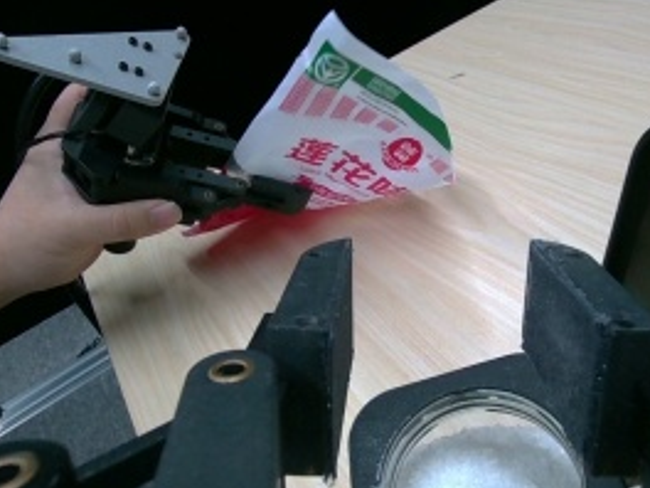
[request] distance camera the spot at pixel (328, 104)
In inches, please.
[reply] 12.1
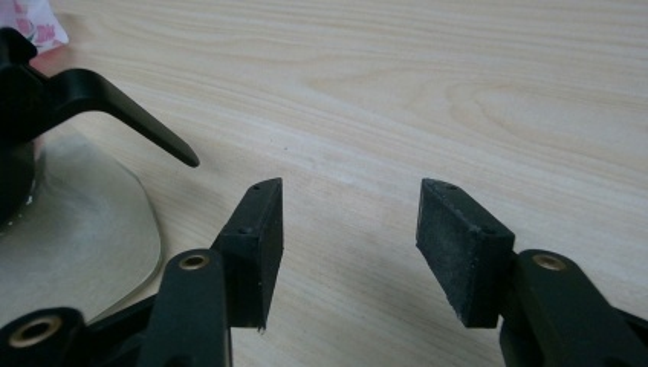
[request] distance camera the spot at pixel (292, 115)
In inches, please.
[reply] 7.1
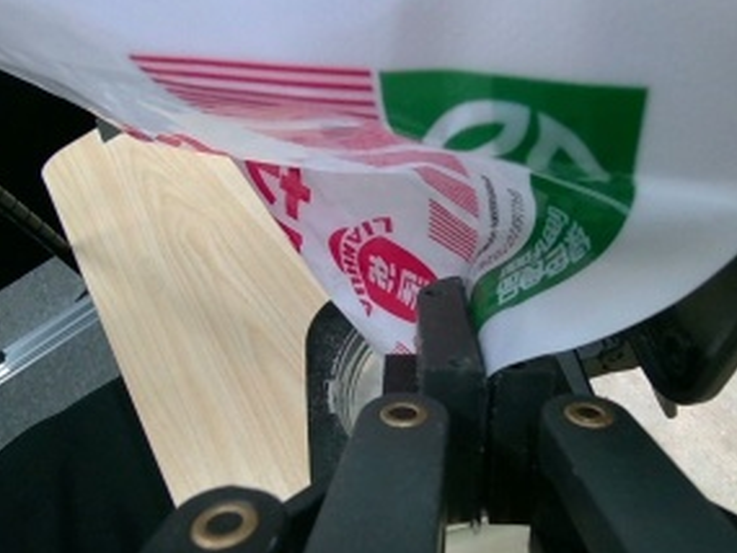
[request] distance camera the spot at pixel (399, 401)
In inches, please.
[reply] 3.0
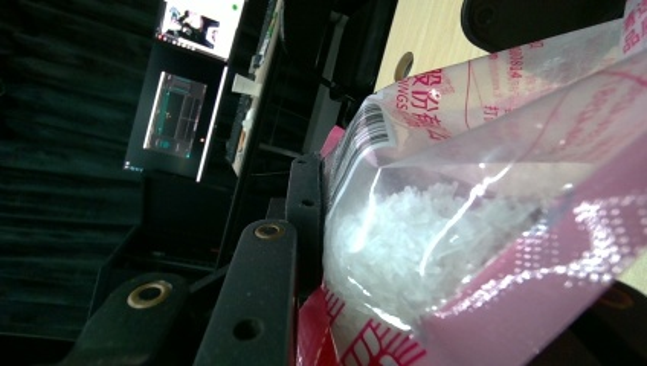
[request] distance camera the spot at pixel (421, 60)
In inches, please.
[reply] 18.4
